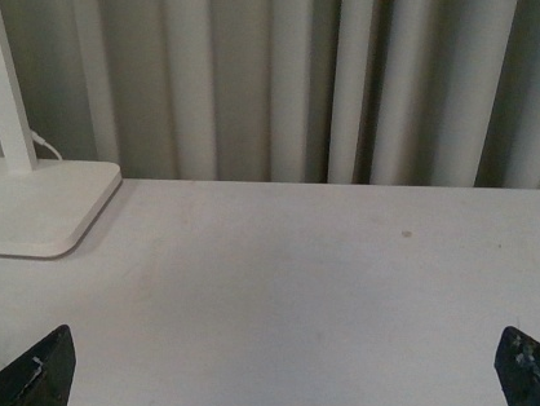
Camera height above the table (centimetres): 24.2
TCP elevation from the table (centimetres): 17.2
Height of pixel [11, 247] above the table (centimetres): 1.5
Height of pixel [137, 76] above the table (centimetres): 10.2
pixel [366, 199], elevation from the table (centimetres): 0.0
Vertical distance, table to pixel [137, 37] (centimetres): 14.3
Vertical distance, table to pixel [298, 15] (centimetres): 16.8
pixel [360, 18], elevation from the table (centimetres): 16.6
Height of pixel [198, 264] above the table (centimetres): 0.0
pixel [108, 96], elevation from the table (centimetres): 8.7
